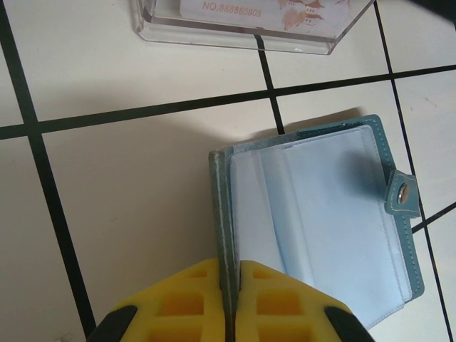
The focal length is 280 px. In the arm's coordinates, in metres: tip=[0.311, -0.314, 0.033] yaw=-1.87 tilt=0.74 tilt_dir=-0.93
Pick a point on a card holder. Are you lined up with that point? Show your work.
Card holder: at (320, 221)
Spot straight below the gripper: (202, 262)
Gap right in the image ≈ 0.056 m
Gap up in the image ≈ 0.015 m
Image right, in the arm's axes = (cos(yaw), sin(yaw)) = (cos(-1.87), sin(-1.87)) = (-0.295, -0.956)
Image up, in the arm's axes = (-sin(yaw), cos(yaw)) = (0.956, -0.295)
Move = gap right × image right + gap up × image up = 0.056 × (-0.295, -0.956) + 0.015 × (0.956, -0.295) = (-0.002, -0.058) m
Goal = tip + move = (0.311, -0.314) + (-0.002, -0.058) = (0.309, -0.372) m
Distance to move = √((-0.002)² + (-0.058)²) = 0.058 m
Lined up (within 0.02 m)? 0.058 ≥ 0.02, so no
